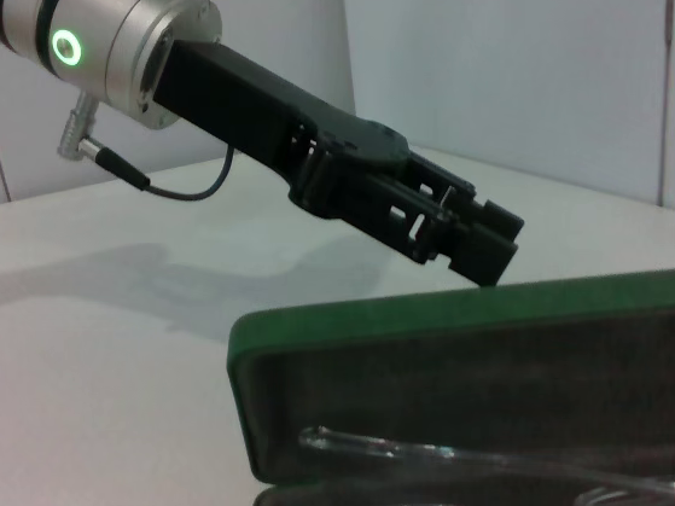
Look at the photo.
Input: Checking: how far is the point at (175, 187) from my camera right now? Reply in plain English.
Output: Measured from the camera, the point at (175, 187) is 659 mm away.
Input: I'd like to know the distance between the point at (522, 250) and the point at (528, 501). Reply in plain English.
Output: The direct distance between the point at (522, 250) and the point at (528, 501) works out to 244 mm.
Input: distance camera the point at (24, 295)
Reply in plain English.
Output: Measured from the camera, the point at (24, 295) is 451 mm away.
Input: Say how far the point at (24, 295) is from the point at (620, 5). Reply in plain English.
Output: Going straight from the point at (24, 295) to the point at (620, 5) covers 422 mm.
Input: Tell me the distance between the camera and the point at (522, 250). Reply in plain English.
Output: The point at (522, 250) sits 464 mm from the camera.
